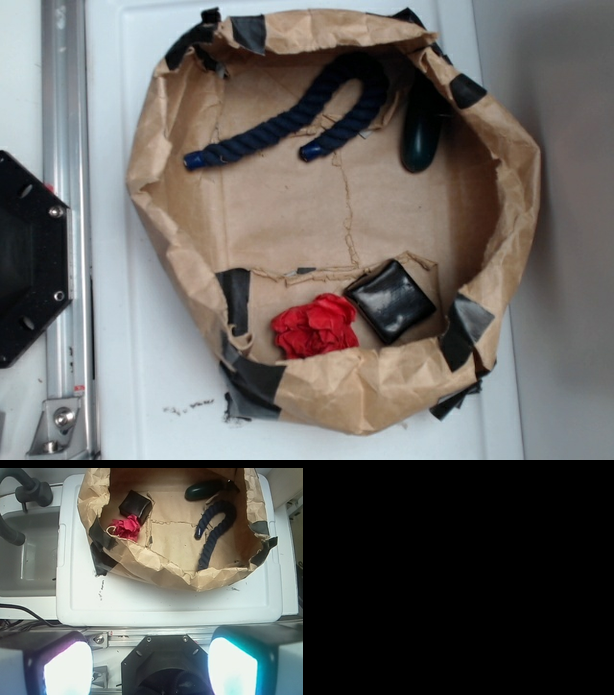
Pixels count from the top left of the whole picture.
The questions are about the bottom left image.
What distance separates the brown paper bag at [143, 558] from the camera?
18.9 cm
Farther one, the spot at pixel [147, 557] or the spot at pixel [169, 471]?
the spot at pixel [169, 471]
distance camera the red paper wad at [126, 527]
27.6 cm
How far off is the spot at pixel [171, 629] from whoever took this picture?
30.1 cm
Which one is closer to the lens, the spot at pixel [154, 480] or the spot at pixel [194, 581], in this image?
the spot at pixel [194, 581]
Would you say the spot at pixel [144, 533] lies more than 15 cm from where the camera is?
yep
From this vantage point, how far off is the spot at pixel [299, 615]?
31.5 cm
